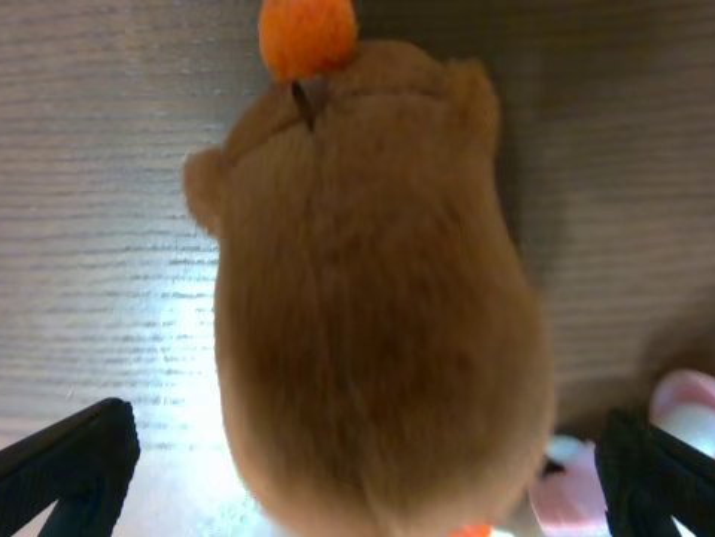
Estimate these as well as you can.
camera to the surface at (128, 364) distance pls Around 17.4 centimeters
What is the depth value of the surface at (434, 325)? Around 8.1 centimeters
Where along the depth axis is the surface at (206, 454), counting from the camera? Around 18.6 centimeters
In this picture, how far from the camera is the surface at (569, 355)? Around 17.0 centimeters
